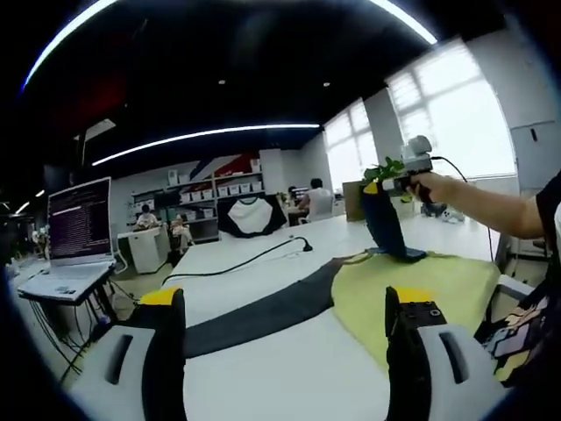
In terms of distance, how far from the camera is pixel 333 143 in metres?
4.174

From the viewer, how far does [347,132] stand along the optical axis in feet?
11.811

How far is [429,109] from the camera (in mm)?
1682

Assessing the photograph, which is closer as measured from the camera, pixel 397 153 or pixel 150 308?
pixel 150 308

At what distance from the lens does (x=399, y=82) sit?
1.981 m

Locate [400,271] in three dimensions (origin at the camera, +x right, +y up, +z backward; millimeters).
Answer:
(273, -152, -366)

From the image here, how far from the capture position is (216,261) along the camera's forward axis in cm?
69.6

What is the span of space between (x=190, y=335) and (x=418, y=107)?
3.110m

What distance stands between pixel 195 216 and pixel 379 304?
528.7cm

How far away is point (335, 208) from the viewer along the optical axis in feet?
10.857

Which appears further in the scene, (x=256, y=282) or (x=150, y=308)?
(x=256, y=282)

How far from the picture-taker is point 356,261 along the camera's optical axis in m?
0.488

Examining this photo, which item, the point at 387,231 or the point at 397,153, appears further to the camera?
the point at 397,153

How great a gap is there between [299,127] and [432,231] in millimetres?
4449

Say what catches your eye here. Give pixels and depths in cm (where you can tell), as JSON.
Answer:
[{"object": "garment", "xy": [412, 285]}, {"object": "blue sleeve", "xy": [386, 224], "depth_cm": 41.6}, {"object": "black cable", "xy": [254, 259]}]

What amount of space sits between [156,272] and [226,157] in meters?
3.867

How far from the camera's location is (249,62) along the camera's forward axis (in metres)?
1.819

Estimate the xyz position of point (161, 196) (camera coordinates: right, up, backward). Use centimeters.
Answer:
(-260.2, 25.5, -318.6)
